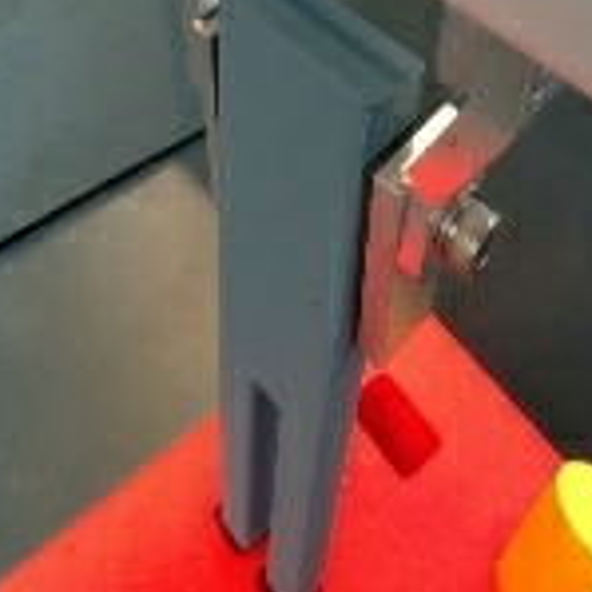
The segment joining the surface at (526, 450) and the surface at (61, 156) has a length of 276 mm.
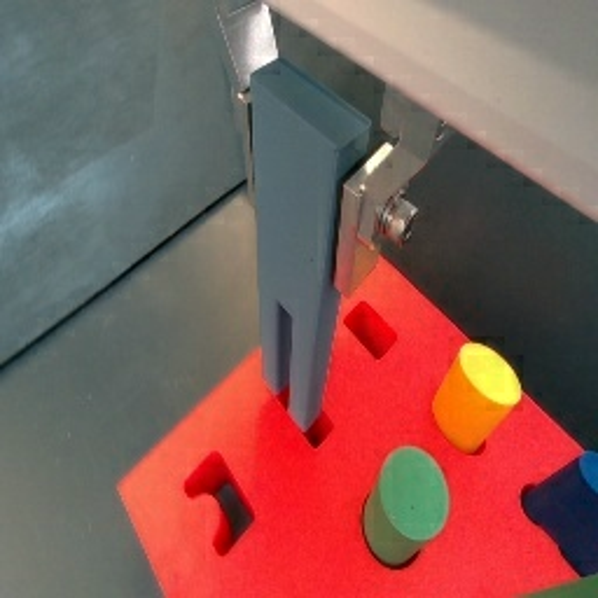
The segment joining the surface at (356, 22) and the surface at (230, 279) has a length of 288 mm.
